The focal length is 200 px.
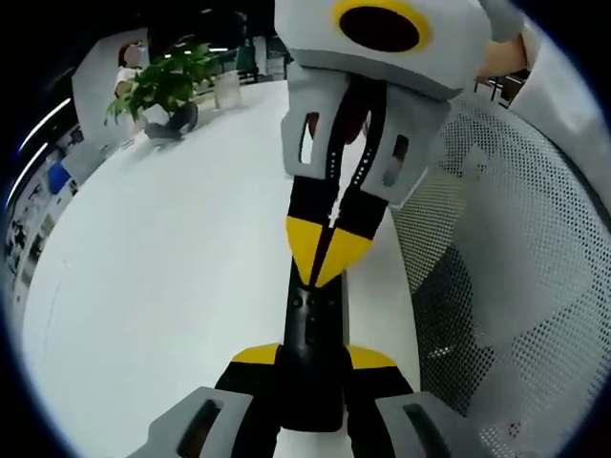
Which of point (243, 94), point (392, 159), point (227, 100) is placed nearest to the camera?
point (392, 159)

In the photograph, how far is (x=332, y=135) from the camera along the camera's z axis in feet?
0.300

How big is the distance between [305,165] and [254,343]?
0.124m

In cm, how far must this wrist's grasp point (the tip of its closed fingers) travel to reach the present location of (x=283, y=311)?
3.2

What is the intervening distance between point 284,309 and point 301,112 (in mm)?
132

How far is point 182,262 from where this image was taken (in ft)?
0.562

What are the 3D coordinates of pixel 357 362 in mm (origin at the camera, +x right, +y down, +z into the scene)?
(20, 55, 84)

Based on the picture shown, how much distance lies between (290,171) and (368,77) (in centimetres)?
6.7

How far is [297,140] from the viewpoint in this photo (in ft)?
0.309

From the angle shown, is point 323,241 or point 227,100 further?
point 227,100

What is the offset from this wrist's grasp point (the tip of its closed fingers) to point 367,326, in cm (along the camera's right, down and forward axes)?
(4.0, 0.9, 1.4)

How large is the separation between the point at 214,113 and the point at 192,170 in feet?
1.469

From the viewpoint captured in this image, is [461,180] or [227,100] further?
[227,100]

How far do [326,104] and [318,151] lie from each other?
0.026 metres

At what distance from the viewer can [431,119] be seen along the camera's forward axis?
74 mm

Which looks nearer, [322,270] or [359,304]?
[322,270]

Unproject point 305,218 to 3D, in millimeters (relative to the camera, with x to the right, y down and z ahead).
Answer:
(-6, -16, 111)

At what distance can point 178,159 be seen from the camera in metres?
0.316

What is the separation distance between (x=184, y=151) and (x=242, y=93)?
29.51 inches

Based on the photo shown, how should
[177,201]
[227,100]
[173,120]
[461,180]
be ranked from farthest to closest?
[227,100] > [173,120] > [177,201] > [461,180]

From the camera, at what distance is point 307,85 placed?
0.256 feet

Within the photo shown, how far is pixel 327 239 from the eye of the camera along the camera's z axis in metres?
0.124

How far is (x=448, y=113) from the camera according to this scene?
0.069 metres

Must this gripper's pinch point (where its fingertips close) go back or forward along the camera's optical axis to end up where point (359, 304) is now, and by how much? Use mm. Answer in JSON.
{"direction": "forward", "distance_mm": 24}

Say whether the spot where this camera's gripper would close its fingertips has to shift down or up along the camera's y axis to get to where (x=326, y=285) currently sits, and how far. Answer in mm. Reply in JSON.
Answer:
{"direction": "up", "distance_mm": 21}

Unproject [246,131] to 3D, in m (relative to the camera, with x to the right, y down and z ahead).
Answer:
(-0.152, -0.251, 0.370)

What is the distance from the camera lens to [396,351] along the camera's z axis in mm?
125
